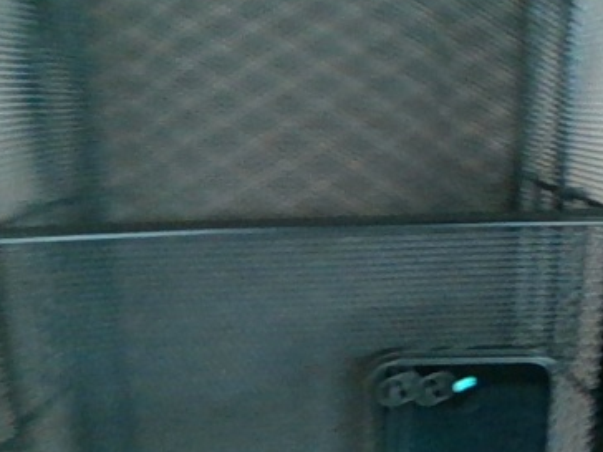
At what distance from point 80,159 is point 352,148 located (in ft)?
0.47

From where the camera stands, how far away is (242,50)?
1.148 ft

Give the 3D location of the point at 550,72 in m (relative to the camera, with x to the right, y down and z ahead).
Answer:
(0.131, -0.081, 0.334)

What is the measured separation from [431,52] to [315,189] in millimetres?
98

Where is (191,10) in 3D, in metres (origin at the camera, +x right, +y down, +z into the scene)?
(-0.057, -0.111, 0.345)

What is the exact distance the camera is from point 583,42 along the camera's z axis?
28.9cm

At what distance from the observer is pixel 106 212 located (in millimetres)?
364

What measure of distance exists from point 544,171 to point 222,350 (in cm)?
20.5

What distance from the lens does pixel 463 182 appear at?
1.191 feet

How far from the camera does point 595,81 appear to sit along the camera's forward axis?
0.28m

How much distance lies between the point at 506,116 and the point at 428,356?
0.569 ft

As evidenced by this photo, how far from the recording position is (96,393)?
0.34 metres

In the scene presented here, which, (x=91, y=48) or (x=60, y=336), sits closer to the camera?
(x=60, y=336)

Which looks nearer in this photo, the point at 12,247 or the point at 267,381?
the point at 12,247

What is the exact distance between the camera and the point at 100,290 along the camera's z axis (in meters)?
0.34

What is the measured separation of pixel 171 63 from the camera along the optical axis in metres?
0.35

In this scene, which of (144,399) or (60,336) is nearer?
(60,336)

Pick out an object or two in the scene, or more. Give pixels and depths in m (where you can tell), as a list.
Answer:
- basket [297, 285]
- small squarish black phone [464, 449]: 0.244 m
